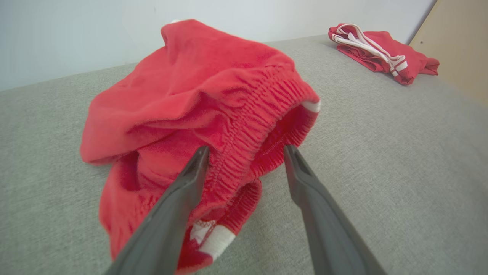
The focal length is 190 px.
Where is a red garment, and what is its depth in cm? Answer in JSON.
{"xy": [370, 47], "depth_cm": 33.7}
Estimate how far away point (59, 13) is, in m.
0.313
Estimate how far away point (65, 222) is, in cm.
11.7
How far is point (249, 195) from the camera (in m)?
0.132
